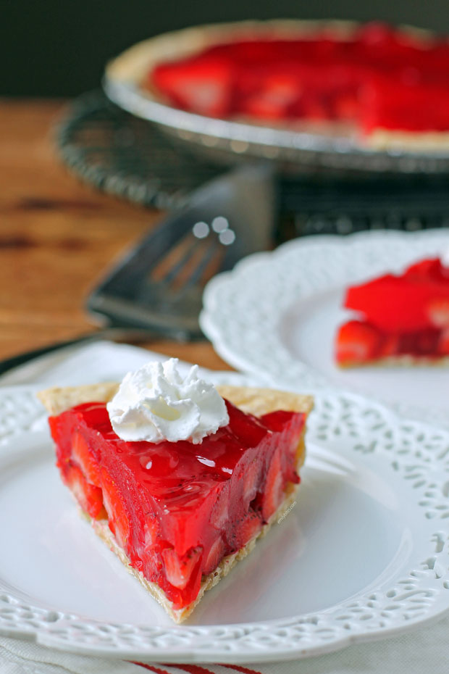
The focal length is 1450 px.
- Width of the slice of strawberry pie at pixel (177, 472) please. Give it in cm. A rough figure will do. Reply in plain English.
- For the slice of strawberry pie at pixel (177, 472), the width is 8 centimeters.
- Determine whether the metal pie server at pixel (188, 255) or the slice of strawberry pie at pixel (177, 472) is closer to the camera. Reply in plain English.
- Looking at the metal pie server at pixel (188, 255) and the slice of strawberry pie at pixel (177, 472), the camera sits closer to the slice of strawberry pie.
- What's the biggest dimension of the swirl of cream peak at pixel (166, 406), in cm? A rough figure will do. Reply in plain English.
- End to end, the swirl of cream peak at pixel (166, 406) spans about 4 centimeters.
